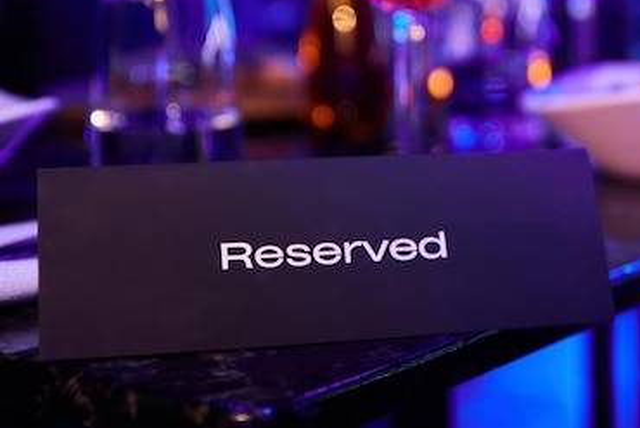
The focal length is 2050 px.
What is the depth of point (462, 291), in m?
0.844
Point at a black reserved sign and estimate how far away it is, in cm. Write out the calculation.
Position in the image: (313, 253)
Edge pixels: (44, 264), (599, 238)
Size in pixels = sqrt((599 - 44)^2 + (264 - 238)^2) = 556 px
Real size: about 22.7 cm
Distance = focal length * real size / size in pixels = 2050 * 22.7 / 556 = 83.7 cm
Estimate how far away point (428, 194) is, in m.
0.868
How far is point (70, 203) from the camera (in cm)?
82.9
